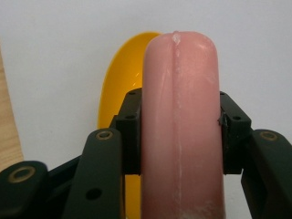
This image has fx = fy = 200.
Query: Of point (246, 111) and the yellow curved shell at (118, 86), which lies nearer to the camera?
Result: The yellow curved shell at (118, 86).
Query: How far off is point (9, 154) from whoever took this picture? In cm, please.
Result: 18.4 cm.
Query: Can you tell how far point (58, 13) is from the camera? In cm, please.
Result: 21.3 cm.
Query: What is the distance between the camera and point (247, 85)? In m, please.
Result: 0.186 m.
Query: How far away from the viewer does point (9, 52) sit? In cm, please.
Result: 20.3 cm.
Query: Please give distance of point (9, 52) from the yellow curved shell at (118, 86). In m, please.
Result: 0.134 m.
